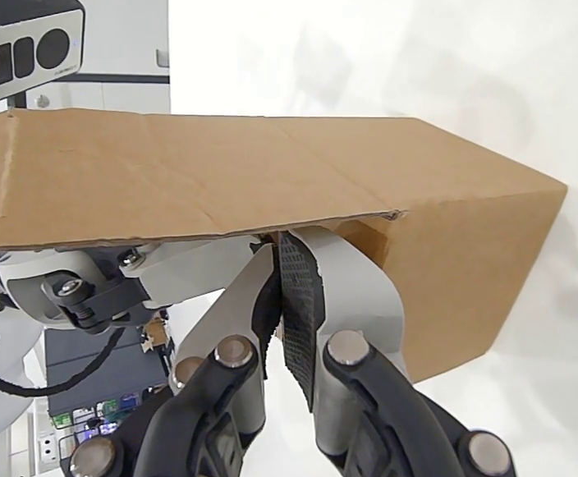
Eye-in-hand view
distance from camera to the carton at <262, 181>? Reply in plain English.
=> The camera is 10.3 cm from the carton at <262, 181>.
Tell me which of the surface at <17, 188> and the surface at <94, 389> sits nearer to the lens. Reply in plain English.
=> Going with the surface at <17, 188>.
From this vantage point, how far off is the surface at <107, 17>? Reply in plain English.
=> The camera is 70.1 cm from the surface at <107, 17>.
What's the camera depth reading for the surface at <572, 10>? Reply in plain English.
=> Depth: 11.7 cm.
